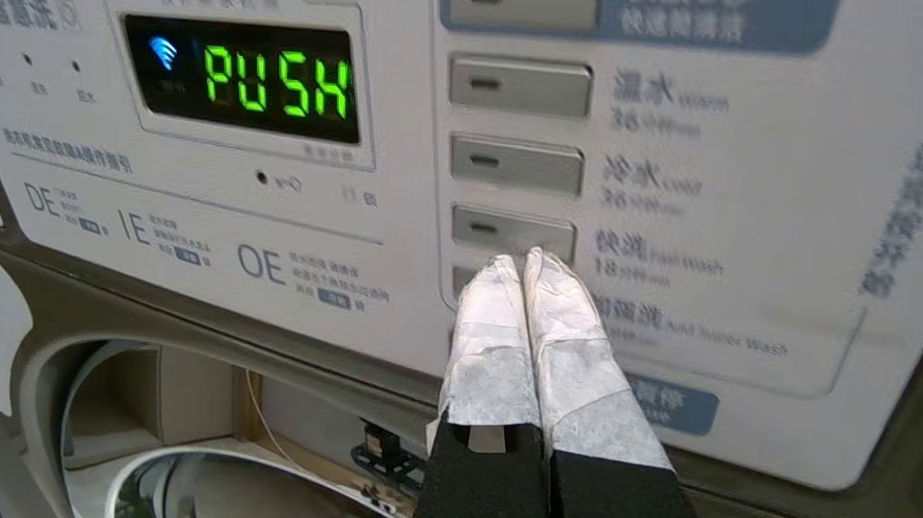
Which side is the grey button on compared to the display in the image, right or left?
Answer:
Right
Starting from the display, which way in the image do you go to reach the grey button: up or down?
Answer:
Down
